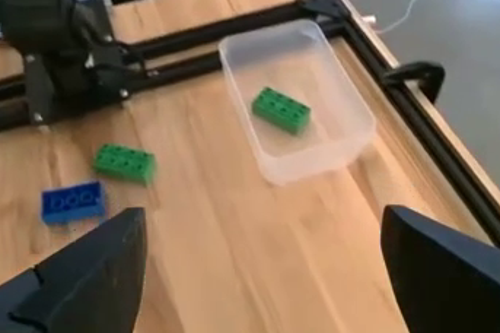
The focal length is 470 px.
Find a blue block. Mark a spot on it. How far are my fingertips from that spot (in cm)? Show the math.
Where the fingertips would meet: pixel (270, 225), depth ≈ 10.9 cm
Blue block: pixel (75, 202), depth ≈ 50.6 cm
Ahead = object depth - fingertip depth = 50.6 - 10.9 = 39.7 cm
Right of the fingertips ≈ -17.1 cm
Down from the fingertips ≈ 4.3 cm
Total distance = sqrt(ahead^2 + right^2 + down^2) = sqrt(39.7^2 + (-17.1)^2 + 4.3^2) = 43.4 cm
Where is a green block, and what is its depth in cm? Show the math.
Pixel: (279, 108)
Opposite edges: (256, 98), (307, 123)
Size in the image = sqrt((307 - 256)^2 + (123 - 98)^2) = 57 px
True size ≈ 6.9 cm
Distance = focal length * true size / size in the image = 470 * 6.9 / 57 = 56.9 cm
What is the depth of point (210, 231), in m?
0.501
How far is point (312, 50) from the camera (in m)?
0.614
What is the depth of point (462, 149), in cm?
54.0
